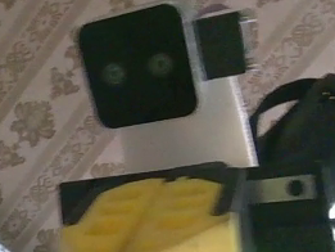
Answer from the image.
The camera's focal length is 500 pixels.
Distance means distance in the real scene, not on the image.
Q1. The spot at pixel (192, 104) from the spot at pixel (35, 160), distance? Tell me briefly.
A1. I'd say 0.571 meters.

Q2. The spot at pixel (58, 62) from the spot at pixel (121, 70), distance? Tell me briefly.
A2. I'd say 0.530 meters.

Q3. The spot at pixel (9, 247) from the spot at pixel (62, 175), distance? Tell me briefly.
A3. I'd say 0.149 meters.

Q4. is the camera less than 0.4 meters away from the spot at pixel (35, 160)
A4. no

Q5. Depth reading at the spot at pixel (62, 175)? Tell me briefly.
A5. 0.723 meters from the camera.

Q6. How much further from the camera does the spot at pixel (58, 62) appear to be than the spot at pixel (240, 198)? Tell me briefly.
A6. Around 0.552 meters, I think.

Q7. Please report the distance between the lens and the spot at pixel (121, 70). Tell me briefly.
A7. 0.187 meters.

